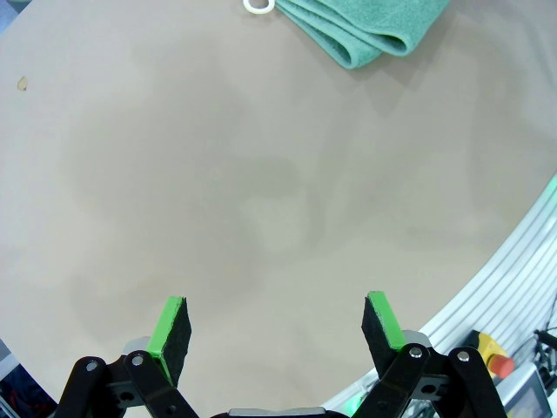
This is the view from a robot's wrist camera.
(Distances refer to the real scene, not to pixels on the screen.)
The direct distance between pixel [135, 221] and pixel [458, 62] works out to 0.378 m.
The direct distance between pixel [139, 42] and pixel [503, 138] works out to 0.411 m.
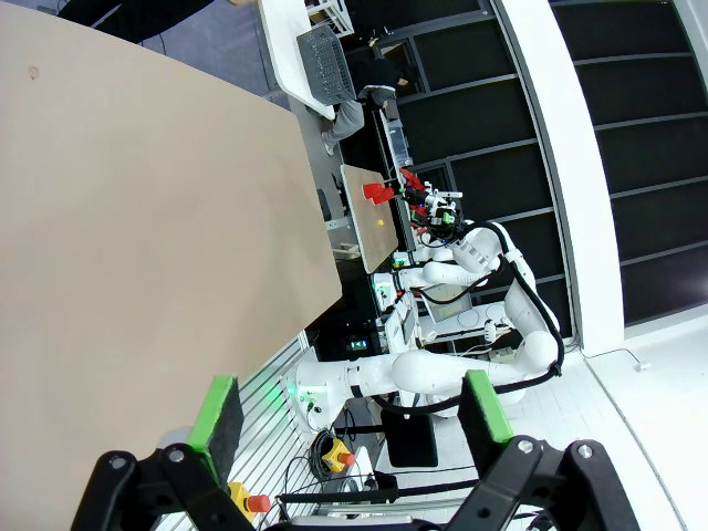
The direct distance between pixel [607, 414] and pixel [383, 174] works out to 2.743 m.
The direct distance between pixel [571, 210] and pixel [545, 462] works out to 3.753 m.
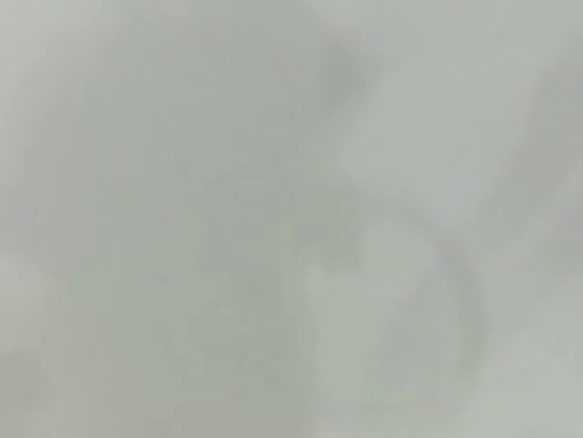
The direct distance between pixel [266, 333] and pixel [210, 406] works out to 0.037 m.
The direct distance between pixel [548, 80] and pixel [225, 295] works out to 0.163 m.
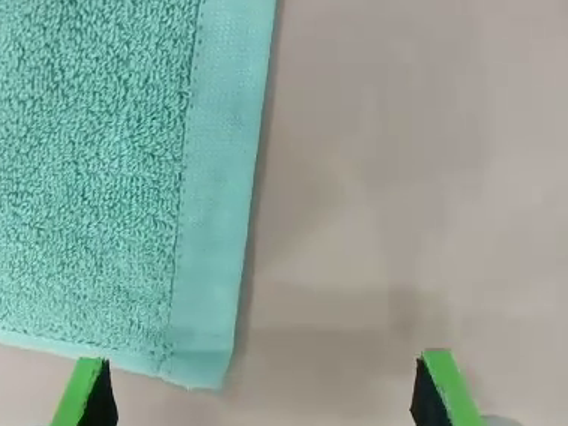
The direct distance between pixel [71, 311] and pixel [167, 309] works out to 0.032 m.
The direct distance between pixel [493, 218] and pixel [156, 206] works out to 0.096 m.
